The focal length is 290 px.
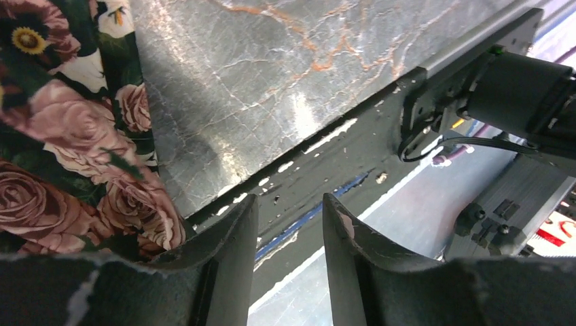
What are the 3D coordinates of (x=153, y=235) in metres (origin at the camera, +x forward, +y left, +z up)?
(0.111, 0.053, -0.027)

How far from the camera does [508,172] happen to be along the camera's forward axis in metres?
0.567

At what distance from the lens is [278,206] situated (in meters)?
0.199

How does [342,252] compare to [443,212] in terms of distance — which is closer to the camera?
[342,252]

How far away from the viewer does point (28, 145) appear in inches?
3.18

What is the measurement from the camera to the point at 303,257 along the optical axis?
0.255 meters

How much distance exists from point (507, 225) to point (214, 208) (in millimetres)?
544

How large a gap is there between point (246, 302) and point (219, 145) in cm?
7.3

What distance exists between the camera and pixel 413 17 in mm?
185

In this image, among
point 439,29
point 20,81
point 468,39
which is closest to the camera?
point 20,81

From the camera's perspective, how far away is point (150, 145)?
0.109 metres

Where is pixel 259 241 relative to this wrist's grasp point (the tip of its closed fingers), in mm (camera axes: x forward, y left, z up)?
(55, 21, -35)

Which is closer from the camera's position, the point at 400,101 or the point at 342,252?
the point at 342,252

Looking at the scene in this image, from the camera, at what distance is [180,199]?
0.481 feet

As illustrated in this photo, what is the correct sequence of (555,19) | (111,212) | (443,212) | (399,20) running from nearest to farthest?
(111,212) < (399,20) < (555,19) < (443,212)

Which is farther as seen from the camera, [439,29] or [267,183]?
[439,29]

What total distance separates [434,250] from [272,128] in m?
0.541

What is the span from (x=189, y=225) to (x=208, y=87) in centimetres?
7.6

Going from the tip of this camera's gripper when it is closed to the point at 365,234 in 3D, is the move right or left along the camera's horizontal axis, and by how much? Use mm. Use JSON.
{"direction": "right", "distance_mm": 24}

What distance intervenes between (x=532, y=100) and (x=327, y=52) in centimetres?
18.2

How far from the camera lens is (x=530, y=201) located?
1.704 feet

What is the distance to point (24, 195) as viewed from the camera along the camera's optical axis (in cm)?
8.6

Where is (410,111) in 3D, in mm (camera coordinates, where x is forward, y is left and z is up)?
(231, -93, 41)

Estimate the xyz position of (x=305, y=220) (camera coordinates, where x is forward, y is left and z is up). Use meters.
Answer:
(0.227, -0.010, -0.044)

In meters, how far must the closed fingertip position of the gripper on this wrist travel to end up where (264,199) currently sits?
0.041

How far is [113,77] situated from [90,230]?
5.2cm

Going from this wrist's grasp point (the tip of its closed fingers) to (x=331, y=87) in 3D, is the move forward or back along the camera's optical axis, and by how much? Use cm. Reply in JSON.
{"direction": "forward", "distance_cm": 2.3}
